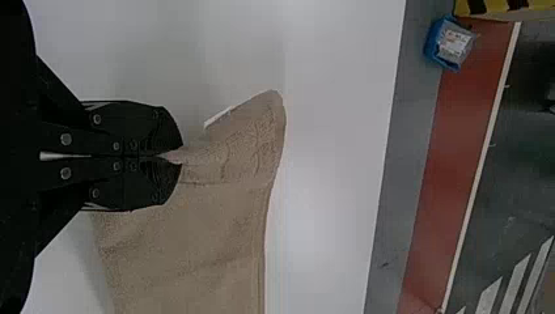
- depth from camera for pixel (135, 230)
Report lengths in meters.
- about 0.262 m
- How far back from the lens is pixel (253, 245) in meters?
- about 0.338 m
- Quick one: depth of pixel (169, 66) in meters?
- about 0.247 m
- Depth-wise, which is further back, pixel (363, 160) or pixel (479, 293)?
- pixel (479, 293)
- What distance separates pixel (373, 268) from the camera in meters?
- about 2.078 m
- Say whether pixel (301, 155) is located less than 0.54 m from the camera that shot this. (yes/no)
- yes
